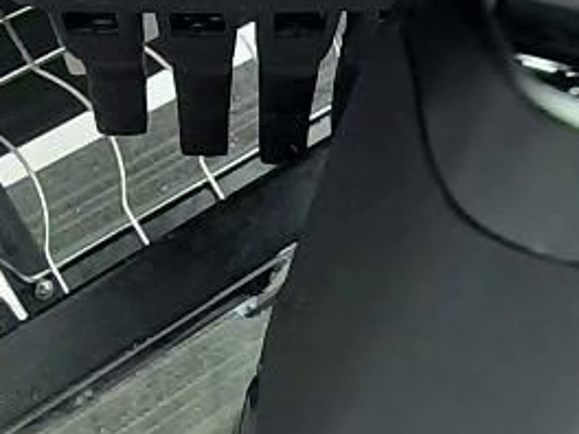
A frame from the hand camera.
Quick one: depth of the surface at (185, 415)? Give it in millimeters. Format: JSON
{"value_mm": 741}
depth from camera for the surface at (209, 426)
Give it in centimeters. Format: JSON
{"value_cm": 74.4}
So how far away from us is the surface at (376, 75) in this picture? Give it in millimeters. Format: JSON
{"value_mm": 68}
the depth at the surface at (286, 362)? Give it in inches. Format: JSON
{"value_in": 3.5}
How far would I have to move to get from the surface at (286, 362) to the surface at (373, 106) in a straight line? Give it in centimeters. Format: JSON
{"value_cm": 3.9}
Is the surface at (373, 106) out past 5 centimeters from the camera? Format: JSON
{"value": true}
